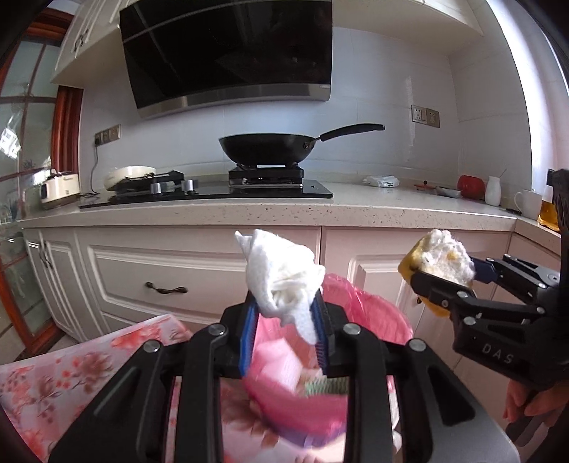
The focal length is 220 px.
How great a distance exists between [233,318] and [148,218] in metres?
0.415

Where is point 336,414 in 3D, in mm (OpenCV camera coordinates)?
(53, 178, 158)

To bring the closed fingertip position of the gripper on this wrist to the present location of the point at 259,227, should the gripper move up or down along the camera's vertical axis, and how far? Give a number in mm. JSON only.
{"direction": "up", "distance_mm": 48}

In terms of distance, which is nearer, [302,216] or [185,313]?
[302,216]

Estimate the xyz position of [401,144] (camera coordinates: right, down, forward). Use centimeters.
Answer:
(54.8, -41.8, 85.0)

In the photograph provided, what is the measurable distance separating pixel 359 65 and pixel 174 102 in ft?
2.815

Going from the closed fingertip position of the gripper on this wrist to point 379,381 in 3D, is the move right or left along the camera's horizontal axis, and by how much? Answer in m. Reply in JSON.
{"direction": "right", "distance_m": 0.029}

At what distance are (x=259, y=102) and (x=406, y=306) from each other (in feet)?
3.089

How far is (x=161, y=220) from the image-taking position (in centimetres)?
40.0

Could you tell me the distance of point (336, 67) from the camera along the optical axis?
0.765 meters

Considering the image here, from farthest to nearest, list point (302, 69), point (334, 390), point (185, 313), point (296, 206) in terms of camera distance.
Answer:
1. point (302, 69)
2. point (185, 313)
3. point (296, 206)
4. point (334, 390)

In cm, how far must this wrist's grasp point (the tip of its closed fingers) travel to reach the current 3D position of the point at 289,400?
12.5

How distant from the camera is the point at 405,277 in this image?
0.504 ft

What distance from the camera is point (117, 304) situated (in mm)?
527

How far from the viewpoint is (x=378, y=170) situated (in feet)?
2.948

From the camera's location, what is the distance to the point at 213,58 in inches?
24.69

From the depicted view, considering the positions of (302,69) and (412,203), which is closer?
(412,203)

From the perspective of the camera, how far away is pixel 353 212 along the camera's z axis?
37.0cm

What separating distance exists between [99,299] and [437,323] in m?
1.081

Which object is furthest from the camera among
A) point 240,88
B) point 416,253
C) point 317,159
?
point 317,159

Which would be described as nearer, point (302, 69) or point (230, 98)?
point (302, 69)

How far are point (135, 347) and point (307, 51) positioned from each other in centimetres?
99.6

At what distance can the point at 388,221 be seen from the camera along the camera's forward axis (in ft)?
1.217

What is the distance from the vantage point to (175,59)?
606 millimetres

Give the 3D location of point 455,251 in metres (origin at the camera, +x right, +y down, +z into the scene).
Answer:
(0.143, 0.014, 0.142)

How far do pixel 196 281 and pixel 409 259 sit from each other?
0.447 meters

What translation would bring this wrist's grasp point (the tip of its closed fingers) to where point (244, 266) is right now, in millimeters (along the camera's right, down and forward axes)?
(-82, 32, 321)
